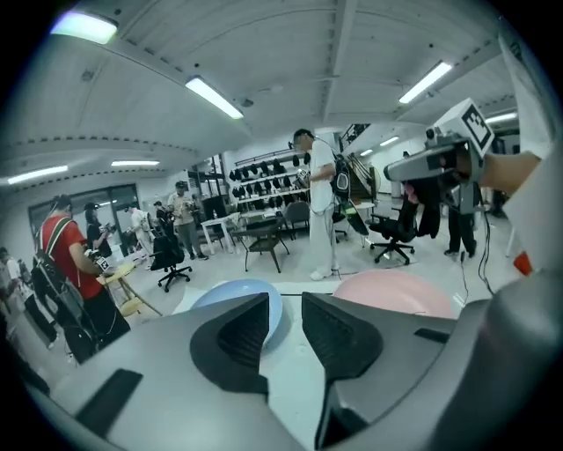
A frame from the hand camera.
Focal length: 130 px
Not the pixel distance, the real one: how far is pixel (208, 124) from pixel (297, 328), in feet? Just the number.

11.9

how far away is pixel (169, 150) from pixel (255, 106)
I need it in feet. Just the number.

8.3

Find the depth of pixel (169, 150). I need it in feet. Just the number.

8.4

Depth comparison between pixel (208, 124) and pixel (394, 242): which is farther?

pixel (208, 124)

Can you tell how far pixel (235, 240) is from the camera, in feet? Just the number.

11.1

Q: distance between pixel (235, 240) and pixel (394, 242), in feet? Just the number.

11.1

